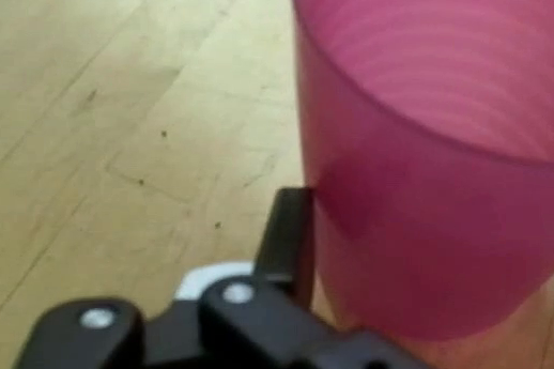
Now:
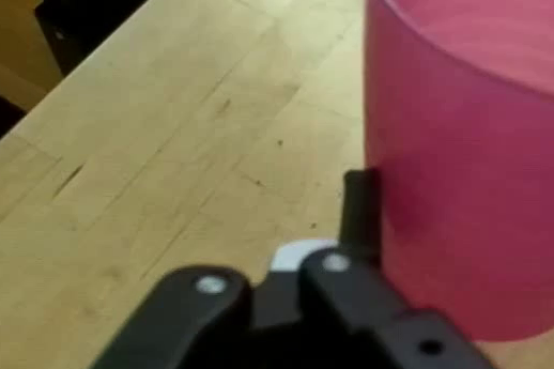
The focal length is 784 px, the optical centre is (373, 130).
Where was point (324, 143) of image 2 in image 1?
[219, 129]
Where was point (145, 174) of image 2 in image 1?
out of view
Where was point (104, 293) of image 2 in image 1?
out of view
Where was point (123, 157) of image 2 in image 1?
out of view
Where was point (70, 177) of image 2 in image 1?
out of view
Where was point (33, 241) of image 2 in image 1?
out of view
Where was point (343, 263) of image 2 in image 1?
on the gripper
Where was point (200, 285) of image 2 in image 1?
on the gripper
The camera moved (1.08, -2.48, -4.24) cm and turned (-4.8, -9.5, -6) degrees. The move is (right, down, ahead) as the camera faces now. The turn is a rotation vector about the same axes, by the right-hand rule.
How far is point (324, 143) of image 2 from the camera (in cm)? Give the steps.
Match in image 1: (219, 129)
Lens distortion: small
With the camera's turn undone = (219, 129) rotated by (4.8, 9.5, 6) degrees = (355, 55)
Parallax in y = 55 - 143 = -88 px
Pixels from centre = 55 - 130 = -75 px
Depth = (focal length · move down - pixels from centre · move ahead) / parallax = (784 · (-2.48) - (-75) · (-4.24)) / (-88) = (-1944.32 - 318) / (-88) = -2262.32 / (-88) = 25.7 cm
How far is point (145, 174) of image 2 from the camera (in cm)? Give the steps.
Match in image 1: out of view, so can't triangulate
Estimated depth ≈ 24.8 cm
